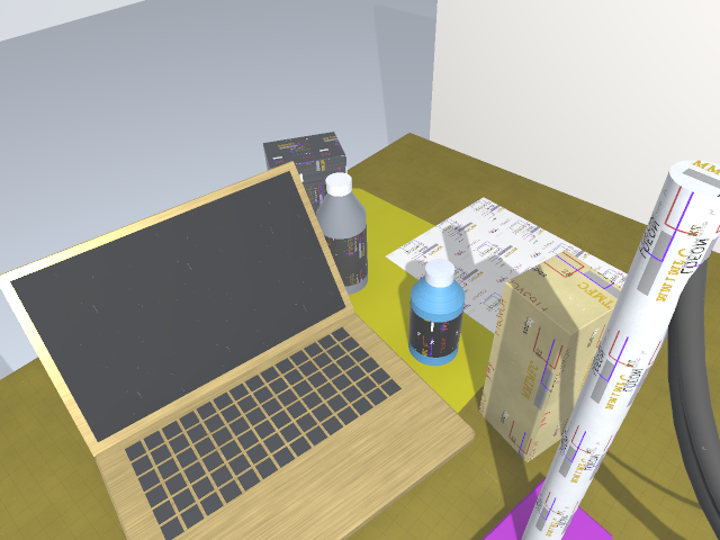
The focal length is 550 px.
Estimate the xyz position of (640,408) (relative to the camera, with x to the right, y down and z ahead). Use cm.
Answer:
(29.3, 14.5, 57.2)

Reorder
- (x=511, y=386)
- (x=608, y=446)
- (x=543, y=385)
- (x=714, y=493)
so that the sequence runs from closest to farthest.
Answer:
(x=714, y=493)
(x=608, y=446)
(x=543, y=385)
(x=511, y=386)

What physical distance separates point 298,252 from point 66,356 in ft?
0.850

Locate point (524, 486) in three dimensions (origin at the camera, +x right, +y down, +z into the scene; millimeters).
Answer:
(155, 204, 515)

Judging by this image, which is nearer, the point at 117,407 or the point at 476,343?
the point at 117,407

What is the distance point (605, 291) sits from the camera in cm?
43.6

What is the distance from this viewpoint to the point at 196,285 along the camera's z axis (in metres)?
0.583

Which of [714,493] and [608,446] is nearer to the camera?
[714,493]

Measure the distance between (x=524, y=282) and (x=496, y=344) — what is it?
76mm

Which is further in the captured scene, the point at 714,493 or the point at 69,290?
the point at 69,290

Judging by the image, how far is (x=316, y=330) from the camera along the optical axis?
0.649 meters

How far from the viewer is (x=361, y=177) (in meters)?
0.918

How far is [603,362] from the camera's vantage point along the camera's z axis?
0.929 ft

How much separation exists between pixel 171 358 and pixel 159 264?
0.098m

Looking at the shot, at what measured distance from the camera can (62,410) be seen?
595 mm

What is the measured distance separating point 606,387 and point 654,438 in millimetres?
324

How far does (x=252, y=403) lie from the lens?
0.577m

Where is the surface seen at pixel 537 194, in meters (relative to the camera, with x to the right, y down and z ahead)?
(0.280, -0.120, 0.865)

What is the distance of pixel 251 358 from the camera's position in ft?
2.008

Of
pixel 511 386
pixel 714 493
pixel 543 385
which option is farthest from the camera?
pixel 511 386

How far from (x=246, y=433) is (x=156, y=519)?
108 millimetres

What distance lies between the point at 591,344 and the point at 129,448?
442mm

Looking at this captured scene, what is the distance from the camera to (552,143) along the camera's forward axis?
0.926 metres
